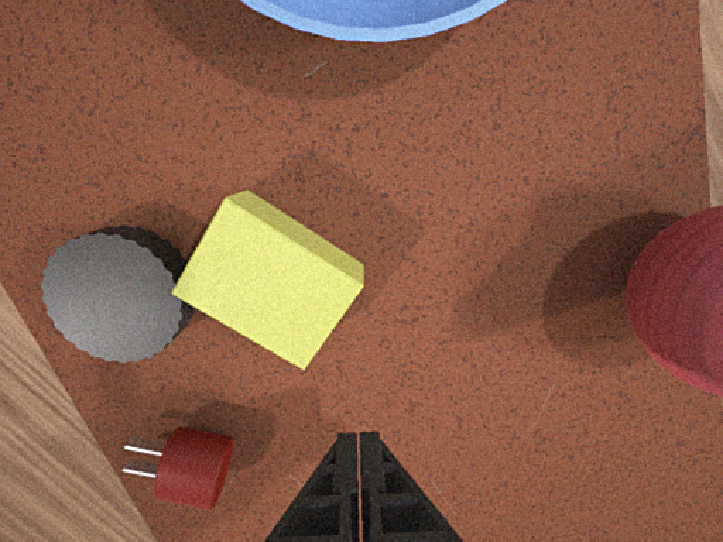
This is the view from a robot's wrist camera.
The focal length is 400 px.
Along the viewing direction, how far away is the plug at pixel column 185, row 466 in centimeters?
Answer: 17.0 cm
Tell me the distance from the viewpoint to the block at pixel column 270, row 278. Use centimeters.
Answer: 14.0 cm
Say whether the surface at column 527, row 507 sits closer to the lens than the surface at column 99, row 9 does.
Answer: no
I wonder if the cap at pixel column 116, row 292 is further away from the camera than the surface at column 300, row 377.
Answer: no
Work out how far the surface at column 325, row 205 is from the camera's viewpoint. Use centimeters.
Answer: 16.1 cm
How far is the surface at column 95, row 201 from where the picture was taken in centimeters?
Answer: 16.1 cm
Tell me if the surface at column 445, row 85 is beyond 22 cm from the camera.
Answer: no
